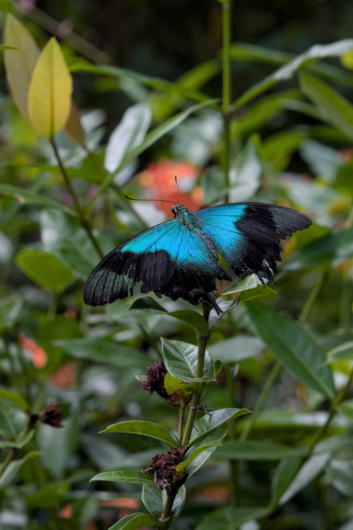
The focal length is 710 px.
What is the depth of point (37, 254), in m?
0.477
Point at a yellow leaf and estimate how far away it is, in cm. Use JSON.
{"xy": [19, 60], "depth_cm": 38.5}
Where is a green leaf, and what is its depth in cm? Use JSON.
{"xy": [142, 80], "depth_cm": 42.9}
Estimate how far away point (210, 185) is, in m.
0.500
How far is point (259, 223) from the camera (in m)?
0.268
